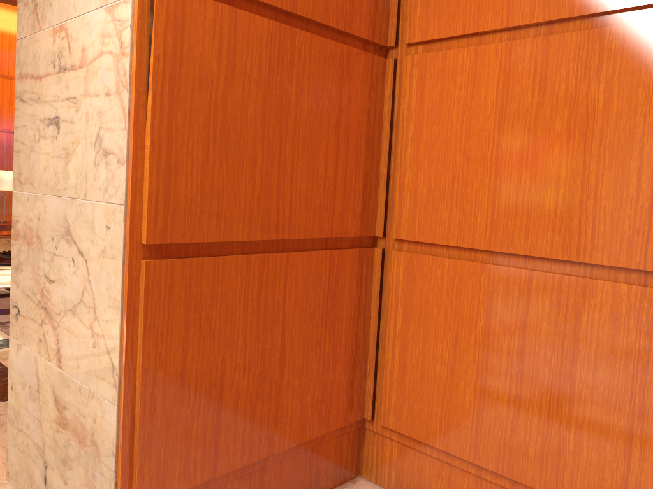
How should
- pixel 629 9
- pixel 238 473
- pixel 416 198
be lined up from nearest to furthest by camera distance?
pixel 629 9
pixel 238 473
pixel 416 198

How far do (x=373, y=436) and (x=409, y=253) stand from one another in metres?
0.84

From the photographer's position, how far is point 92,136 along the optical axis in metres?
1.78

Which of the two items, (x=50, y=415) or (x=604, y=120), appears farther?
(x=50, y=415)

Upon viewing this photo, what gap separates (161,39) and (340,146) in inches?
32.5

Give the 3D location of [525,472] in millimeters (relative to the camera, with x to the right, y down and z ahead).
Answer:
(694, 873, 1968)

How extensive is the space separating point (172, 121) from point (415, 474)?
1.70m

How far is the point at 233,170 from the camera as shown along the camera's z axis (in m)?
1.85

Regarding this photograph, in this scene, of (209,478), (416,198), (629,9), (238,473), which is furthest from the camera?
(416,198)

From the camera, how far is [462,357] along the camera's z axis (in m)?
2.14

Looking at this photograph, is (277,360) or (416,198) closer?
(277,360)

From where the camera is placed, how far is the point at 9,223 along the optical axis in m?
7.93

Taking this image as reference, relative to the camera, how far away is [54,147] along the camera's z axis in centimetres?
198

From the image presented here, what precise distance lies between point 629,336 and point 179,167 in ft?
4.83

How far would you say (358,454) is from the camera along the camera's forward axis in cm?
253

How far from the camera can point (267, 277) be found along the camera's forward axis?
78.6 inches

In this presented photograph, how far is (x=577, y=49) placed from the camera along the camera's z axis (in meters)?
1.84

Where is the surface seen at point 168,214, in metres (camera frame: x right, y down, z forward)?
(-0.47, -0.02, 1.69)

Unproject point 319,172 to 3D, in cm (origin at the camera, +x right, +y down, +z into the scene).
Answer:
(-3, -19, 214)

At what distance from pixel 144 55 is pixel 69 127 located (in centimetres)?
46

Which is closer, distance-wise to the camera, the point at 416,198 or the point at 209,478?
the point at 209,478

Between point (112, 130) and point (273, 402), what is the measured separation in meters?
1.10

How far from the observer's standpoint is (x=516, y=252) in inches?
78.3
